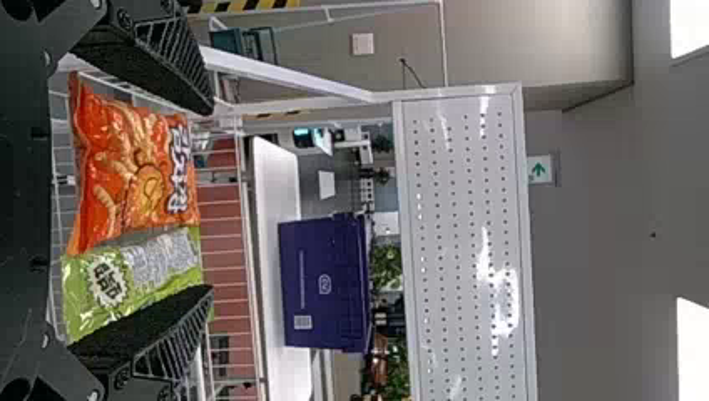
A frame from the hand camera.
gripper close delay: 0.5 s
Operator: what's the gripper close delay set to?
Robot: 0.5 s
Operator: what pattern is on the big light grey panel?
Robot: rows of small holes
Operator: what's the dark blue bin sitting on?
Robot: a white table
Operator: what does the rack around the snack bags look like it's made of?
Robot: It seems to be made of thin metal wire.
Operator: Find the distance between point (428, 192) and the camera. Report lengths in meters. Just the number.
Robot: 0.53
